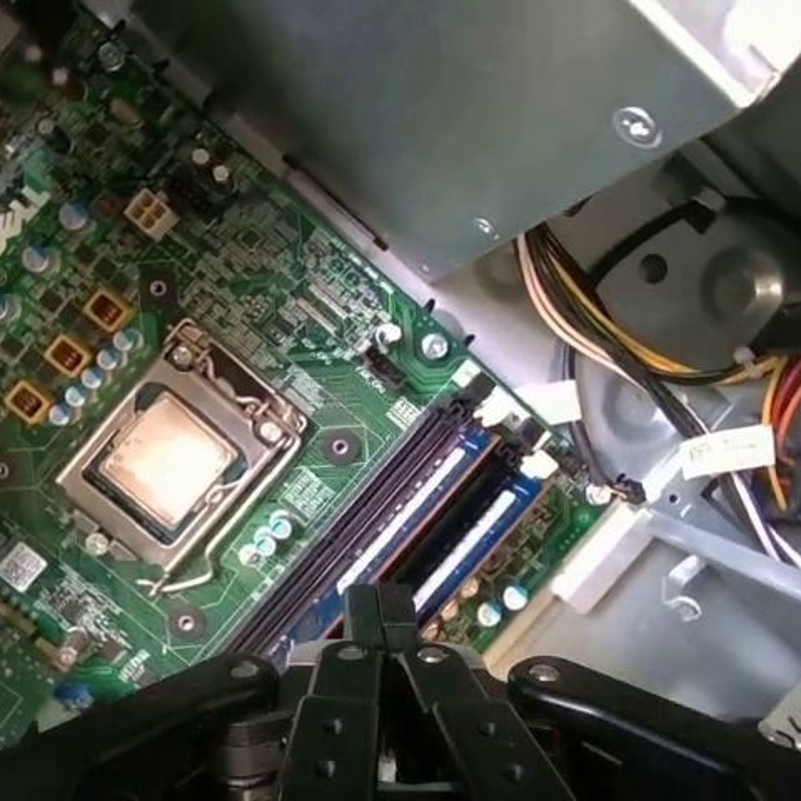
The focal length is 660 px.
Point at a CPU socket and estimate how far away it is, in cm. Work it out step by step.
Position in the image: (167, 474)
Edges: (115, 538), (251, 371)
Size in the image = sqrt((251 - 115)^2 + (538 - 371)^2) = 215 px
Actual size: about 6.6 cm
Depth = focal length * actual size / size in the image = 660 * 6.6 / 215 = 20.3 cm
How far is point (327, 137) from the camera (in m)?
0.168
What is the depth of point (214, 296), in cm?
20.4
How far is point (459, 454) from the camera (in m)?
0.190
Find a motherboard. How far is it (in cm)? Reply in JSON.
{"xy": [119, 413], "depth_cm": 20.1}
